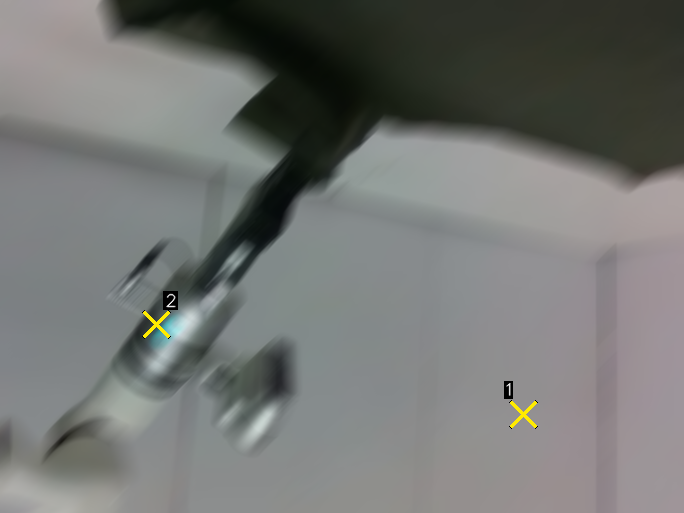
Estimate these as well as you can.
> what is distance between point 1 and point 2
75.5 centimeters
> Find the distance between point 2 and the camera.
53.1 centimeters
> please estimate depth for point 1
110.0 centimeters
